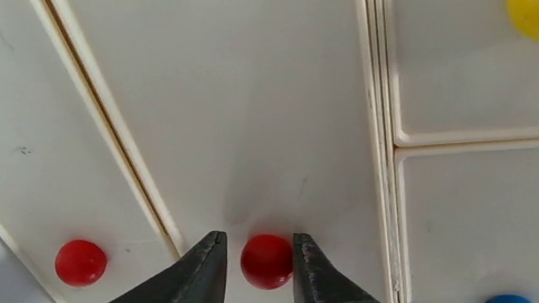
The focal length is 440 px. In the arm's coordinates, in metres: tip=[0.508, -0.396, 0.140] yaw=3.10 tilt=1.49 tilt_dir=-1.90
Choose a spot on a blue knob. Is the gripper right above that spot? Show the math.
Blue knob: at (506, 302)
Where the gripper would land: (258, 241)
Error right in the image ≈ 0.036 m
Error up in the image ≈ -0.019 m
Image right, in the arm's axes = (cos(yaw), sin(yaw)) = (cos(3.10), sin(3.10)) = (-0.999, 0.042)
Image up, in the arm's axes = (-sin(yaw), cos(yaw)) = (-0.042, -0.999)
Move = error right × image right + error up × image up = 0.036 × (-0.999, 0.042) + (-0.019) × (-0.042, -0.999) = (-0.035, 0.020) m
Target = tip + move = (0.508, -0.396) + (-0.035, 0.020) = (0.473, -0.376) m
Distance to move = √((-0.035)² + 0.020²) = 0.040 m
Lined up (within 0.02 m)? 0.040 ≥ 0.02, so no
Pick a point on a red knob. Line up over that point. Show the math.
Red knob: at (81, 261)
Where the gripper would land: (258, 241)
Error right in the image ≈ 0.002 m
Error up in the image ≈ -0.002 m
Image right, in the arm's axes = (cos(yaw), sin(yaw)) = (cos(3.10), sin(3.10)) = (-0.999, 0.042)
Image up, in the arm's axes = (-sin(yaw), cos(yaw)) = (-0.042, -0.999)
Move = error right × image right + error up × image up = 0.002 × (-0.999, 0.042) + (-0.002) × (-0.042, -0.999) = (-0.002, 0.002) m
Target = tip + move = (0.508, -0.396) + (-0.002, 0.002) = (0.506, -0.394) m
Distance to move = √((-0.002)² + 0.002²) = 0.003 m
Lined up to begin with (within 0.02 m)? 0.003 < 0.02, so yes
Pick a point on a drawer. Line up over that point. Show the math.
Drawer: at (214, 33)
Where the gripper would land: (258, 241)
Error right in the image ≈ -0.058 m
Error up in the image ≈ 0.039 m
Image right, in the arm's axes = (cos(yaw), sin(yaw)) = (cos(3.10), sin(3.10)) = (-0.999, 0.042)
Image up, in the arm's axes = (-sin(yaw), cos(yaw)) = (-0.042, -0.999)
Move = error right × image right + error up × image up = -0.058 × (-0.999, 0.042) + 0.039 × (-0.042, -0.999) = (0.056, -0.041) m
Target = tip + move = (0.508, -0.396) + (0.056, -0.041) = (0.564, -0.437) m
Distance to move = √(0.056² + (-0.041)²) = 0.069 m
Lined up to begin with (within 0.02 m)? 0.069 ≥ 0.02, so no
